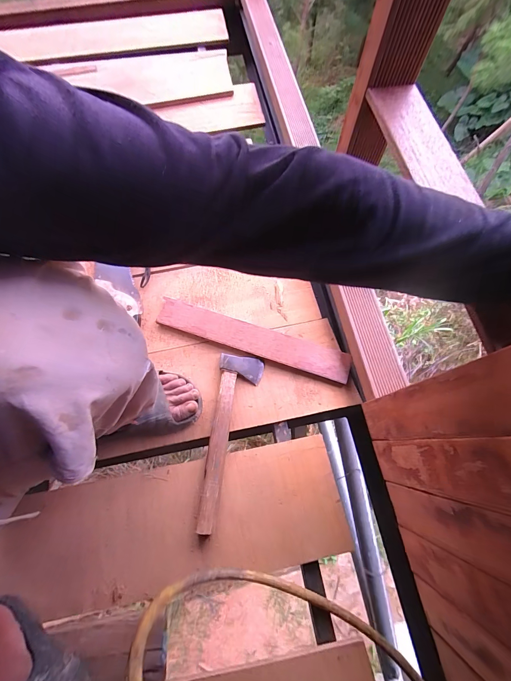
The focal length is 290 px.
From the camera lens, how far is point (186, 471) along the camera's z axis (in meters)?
0.533

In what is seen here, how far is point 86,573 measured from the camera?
0.487 m

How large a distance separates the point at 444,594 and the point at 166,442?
0.473 meters

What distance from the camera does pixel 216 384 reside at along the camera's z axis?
1.946ft

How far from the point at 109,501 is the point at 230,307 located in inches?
17.19

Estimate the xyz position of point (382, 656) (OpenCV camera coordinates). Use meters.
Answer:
(0.392, 0.975, 0.899)

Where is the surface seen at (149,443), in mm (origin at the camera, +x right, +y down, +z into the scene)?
(-200, 193, 548)

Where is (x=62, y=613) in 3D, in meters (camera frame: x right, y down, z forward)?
(-0.312, 0.441, 0.471)

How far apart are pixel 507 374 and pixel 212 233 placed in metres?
0.256

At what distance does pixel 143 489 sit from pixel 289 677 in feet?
1.161

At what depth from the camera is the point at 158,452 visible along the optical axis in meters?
0.714

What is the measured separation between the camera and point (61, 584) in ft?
1.587

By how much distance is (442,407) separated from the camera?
1.060 ft

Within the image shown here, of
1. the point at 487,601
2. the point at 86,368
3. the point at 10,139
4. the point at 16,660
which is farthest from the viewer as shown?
the point at 16,660

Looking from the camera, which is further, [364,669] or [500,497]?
[364,669]

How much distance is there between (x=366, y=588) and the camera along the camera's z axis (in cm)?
87.1

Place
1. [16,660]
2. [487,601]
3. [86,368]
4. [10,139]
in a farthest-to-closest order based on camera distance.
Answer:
[16,660] > [487,601] > [86,368] > [10,139]

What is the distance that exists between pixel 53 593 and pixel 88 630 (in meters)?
0.086

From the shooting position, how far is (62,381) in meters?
0.173

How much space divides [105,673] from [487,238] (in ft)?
2.369

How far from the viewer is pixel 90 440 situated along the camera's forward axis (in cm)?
20.4

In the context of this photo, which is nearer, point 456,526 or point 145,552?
point 456,526

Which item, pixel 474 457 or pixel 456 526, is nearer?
pixel 474 457
